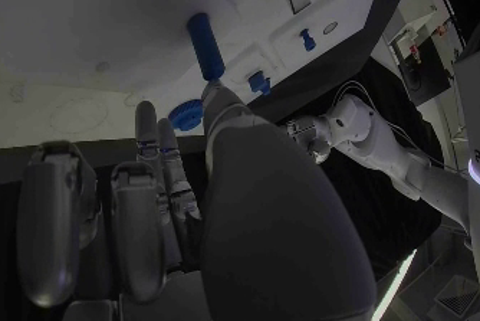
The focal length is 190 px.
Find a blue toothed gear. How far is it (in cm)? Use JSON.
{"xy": [187, 115], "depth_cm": 26.7}
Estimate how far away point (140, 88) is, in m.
0.158
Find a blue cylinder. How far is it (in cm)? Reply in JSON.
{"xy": [204, 43], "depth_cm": 11.5}
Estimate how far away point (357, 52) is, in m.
0.374
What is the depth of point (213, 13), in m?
0.121
